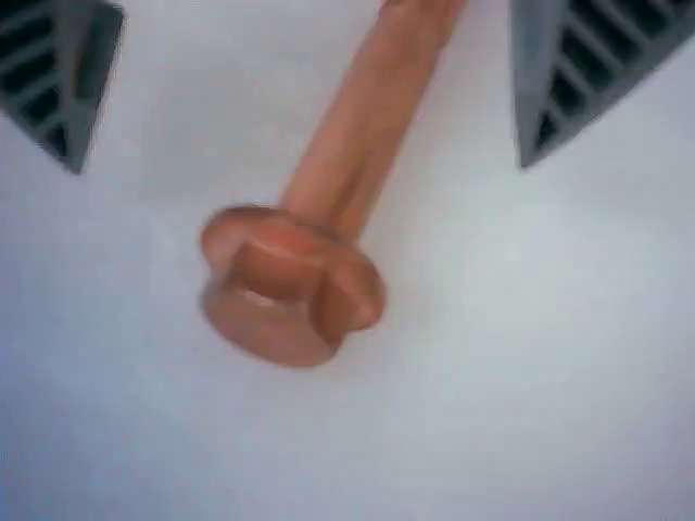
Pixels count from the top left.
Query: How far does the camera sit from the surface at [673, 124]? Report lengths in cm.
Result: 10.7 centimetres
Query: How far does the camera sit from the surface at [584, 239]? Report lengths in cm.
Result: 12.0 centimetres
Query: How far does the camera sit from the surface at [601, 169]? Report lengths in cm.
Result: 11.2 centimetres
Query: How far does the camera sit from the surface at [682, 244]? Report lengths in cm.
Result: 11.7 centimetres
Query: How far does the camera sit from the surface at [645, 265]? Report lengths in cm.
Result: 12.1 centimetres
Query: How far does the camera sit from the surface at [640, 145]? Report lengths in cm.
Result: 10.9 centimetres
